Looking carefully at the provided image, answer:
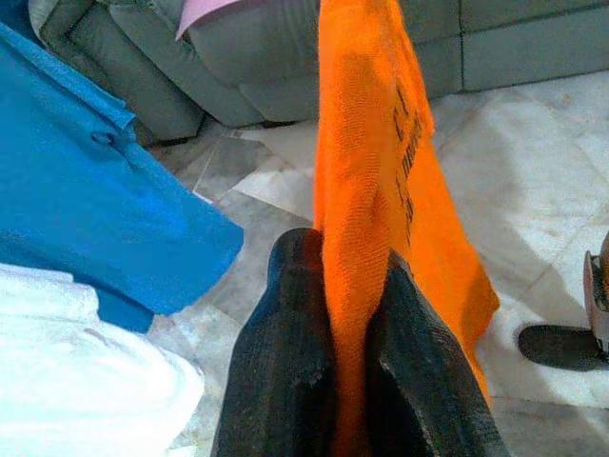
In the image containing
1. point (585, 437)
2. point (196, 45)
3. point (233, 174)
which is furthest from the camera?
point (233, 174)

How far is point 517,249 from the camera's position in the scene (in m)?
0.74

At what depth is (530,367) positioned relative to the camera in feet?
2.06

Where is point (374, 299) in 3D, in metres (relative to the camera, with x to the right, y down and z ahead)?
(0.011, 0.012, 0.063)

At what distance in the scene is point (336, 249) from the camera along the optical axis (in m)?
0.06

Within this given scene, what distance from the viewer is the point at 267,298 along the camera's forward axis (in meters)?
0.07

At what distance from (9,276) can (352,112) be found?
2.094 feet

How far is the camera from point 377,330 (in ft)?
0.20

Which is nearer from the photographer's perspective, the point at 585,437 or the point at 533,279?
the point at 585,437

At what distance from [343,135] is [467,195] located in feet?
2.77

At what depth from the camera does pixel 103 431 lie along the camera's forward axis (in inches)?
26.87

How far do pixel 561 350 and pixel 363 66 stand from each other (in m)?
0.69

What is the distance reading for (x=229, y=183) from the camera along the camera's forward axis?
3.692ft

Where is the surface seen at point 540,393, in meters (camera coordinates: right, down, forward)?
(0.370, 0.263, 0.605)

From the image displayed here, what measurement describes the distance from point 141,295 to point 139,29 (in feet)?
2.06

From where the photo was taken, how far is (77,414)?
2.119 feet

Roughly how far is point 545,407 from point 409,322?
0.69 metres

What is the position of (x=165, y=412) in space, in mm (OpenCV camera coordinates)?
(-279, 363, 750)

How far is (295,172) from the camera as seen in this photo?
1.05 meters

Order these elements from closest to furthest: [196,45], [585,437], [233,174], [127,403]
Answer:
[585,437] → [127,403] → [196,45] → [233,174]

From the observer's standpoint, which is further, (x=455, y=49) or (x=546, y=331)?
(x=455, y=49)

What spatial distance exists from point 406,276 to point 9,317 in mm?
651

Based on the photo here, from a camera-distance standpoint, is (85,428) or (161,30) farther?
(161,30)
